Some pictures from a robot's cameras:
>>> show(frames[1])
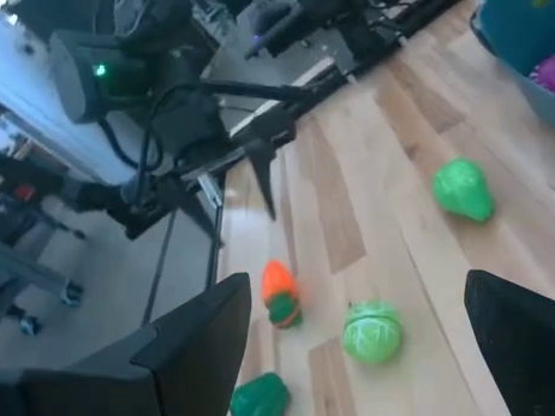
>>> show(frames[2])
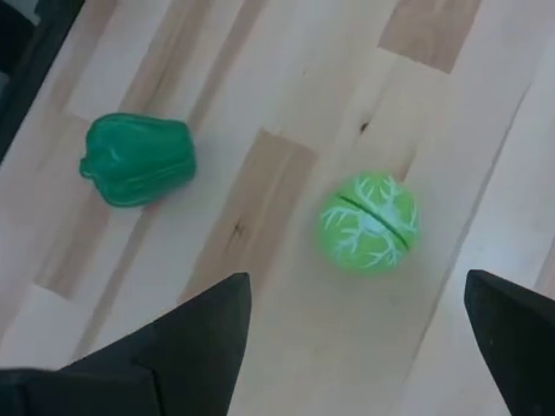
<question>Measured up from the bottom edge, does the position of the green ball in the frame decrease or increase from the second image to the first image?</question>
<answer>decrease</answer>
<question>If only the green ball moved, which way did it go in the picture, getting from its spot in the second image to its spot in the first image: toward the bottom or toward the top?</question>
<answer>toward the bottom</answer>
